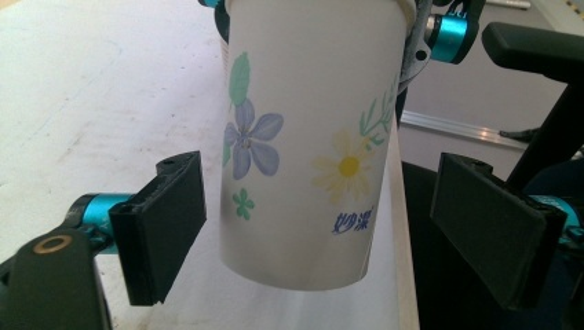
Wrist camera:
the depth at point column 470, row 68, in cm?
148.7 centimetres.

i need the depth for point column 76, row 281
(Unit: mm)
52 millimetres.

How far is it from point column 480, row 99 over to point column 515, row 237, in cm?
148.9 centimetres.

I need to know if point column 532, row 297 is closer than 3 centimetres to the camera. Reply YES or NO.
NO.

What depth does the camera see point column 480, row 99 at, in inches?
51.2 inches.

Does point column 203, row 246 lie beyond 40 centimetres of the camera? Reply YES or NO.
NO.

